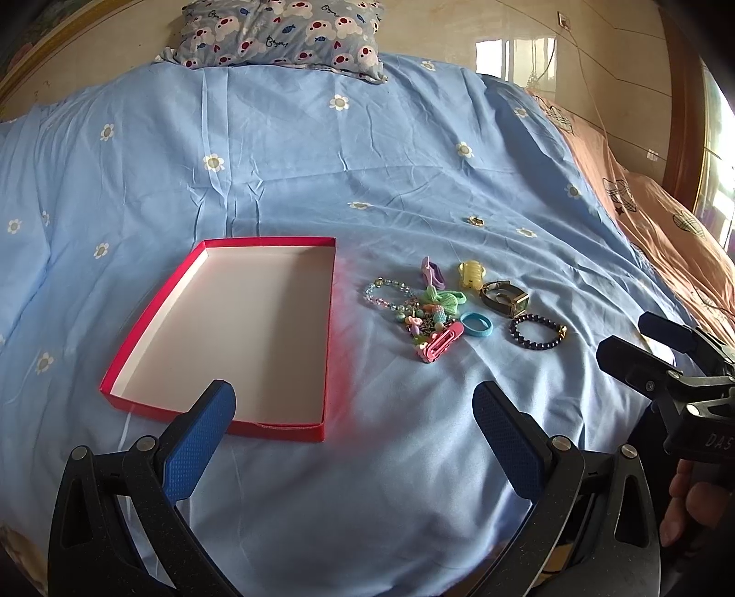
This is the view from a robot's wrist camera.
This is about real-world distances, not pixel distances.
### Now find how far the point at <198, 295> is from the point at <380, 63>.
27.1 inches.

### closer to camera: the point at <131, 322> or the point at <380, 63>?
The point at <131, 322>.

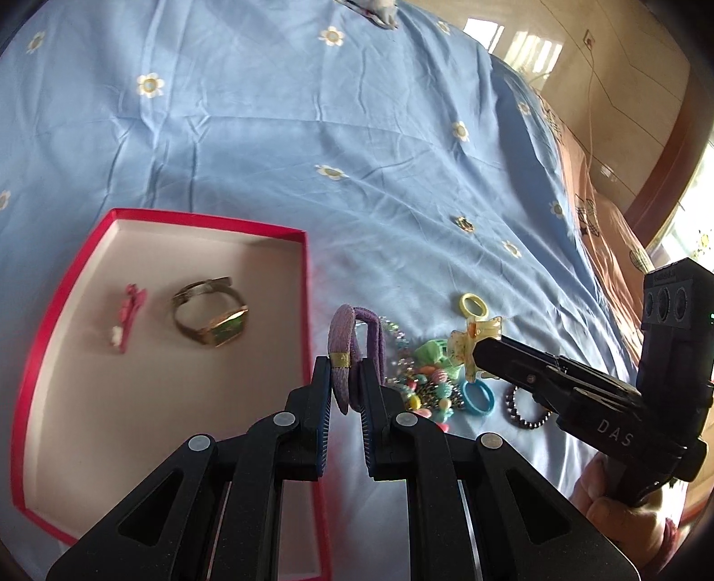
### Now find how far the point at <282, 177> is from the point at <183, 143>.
6.7 inches.

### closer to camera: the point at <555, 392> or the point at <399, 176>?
The point at <555, 392>.

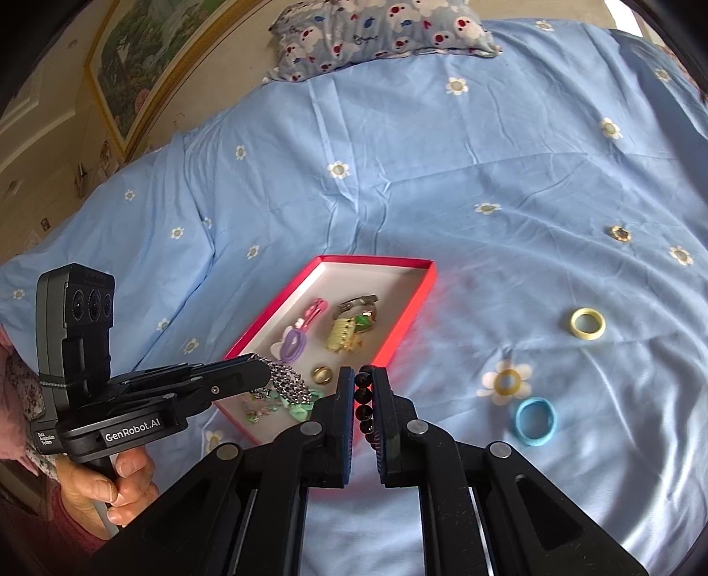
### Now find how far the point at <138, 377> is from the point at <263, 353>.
8.4 inches.

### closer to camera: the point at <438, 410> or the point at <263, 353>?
The point at <438, 410>.

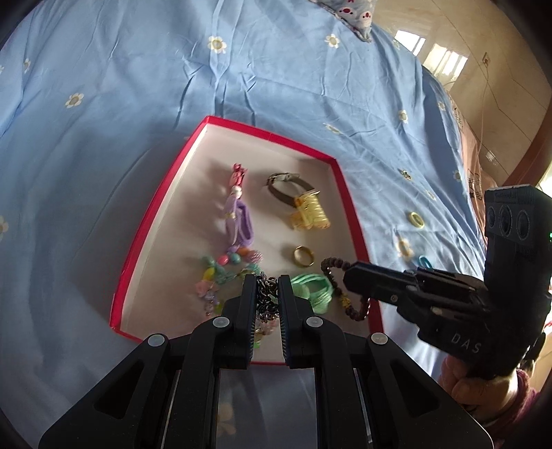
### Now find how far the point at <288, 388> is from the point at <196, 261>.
4.9 inches.

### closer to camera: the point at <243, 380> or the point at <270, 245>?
The point at <243, 380>.

